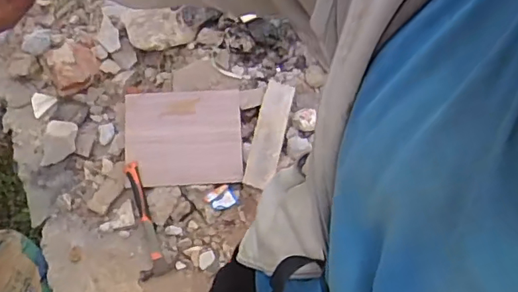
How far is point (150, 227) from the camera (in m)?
1.481
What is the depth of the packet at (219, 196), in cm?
153.2
